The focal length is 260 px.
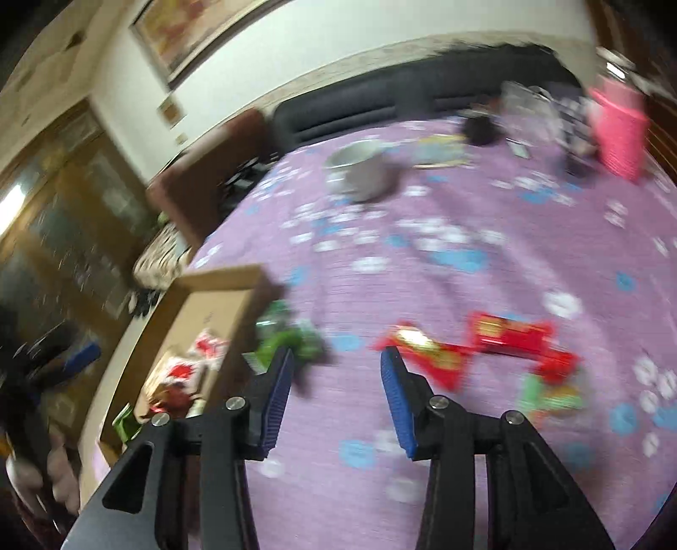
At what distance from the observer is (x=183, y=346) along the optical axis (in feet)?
0.95

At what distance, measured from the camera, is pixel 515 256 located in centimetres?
19.2

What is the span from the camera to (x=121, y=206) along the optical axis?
2.17 metres

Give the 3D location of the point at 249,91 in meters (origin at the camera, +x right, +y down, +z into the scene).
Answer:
(-0.638, -1.394, 1.420)

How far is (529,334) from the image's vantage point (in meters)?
0.14

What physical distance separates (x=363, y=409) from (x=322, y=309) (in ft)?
0.34

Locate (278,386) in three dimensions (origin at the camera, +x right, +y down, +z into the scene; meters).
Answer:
(-0.022, 0.037, 0.089)

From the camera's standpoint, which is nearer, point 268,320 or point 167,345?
point 268,320

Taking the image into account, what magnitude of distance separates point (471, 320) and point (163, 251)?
90.95 inches

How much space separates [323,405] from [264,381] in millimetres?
113

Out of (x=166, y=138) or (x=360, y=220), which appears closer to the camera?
(x=360, y=220)

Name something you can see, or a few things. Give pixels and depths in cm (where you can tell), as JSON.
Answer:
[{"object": "pink cup", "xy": [620, 131]}, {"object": "box", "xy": [220, 288], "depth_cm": 33.3}, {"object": "white mug", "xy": [364, 174], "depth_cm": 30.1}, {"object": "purple flowered tablecloth", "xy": [423, 262], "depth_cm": 22.9}]

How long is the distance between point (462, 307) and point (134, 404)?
1.403ft

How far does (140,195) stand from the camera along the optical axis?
239.0 centimetres

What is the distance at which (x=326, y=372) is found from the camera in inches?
7.98

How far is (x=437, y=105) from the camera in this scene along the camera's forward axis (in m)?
0.97

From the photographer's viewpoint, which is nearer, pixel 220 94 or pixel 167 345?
pixel 167 345

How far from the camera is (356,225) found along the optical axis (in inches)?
12.06
